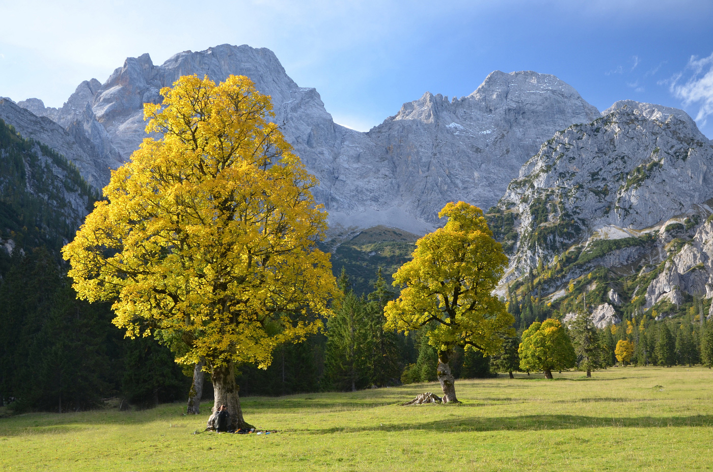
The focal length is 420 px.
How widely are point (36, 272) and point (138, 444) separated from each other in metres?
64.8

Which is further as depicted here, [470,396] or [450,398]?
[470,396]

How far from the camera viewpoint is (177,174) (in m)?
20.6

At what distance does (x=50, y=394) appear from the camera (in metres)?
46.4

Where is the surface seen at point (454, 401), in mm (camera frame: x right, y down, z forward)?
(7670, 12990, 32812)

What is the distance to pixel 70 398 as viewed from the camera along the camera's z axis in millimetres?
47938

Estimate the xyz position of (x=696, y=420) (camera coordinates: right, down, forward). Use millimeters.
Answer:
(17339, 9403, 21391)

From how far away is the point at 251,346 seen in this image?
18.6m

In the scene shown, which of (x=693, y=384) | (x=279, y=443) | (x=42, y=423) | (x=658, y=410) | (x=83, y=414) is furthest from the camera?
(x=693, y=384)

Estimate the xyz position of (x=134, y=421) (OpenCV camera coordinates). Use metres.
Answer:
(-16.28, 13.61, 30.78)

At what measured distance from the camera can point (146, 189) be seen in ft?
64.4

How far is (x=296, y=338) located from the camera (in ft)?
68.4

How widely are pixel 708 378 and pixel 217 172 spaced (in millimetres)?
79752

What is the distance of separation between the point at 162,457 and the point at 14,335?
5990 centimetres

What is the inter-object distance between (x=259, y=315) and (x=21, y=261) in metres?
76.8

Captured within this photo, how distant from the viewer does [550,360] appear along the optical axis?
2997 inches

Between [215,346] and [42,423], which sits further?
[42,423]

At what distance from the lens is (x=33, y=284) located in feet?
211

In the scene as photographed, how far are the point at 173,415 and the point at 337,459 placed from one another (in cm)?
2494

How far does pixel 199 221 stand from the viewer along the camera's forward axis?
64.1 ft

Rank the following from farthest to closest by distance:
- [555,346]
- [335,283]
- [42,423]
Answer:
[555,346], [42,423], [335,283]

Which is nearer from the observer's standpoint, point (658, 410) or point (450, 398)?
point (658, 410)

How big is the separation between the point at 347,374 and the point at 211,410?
29721mm
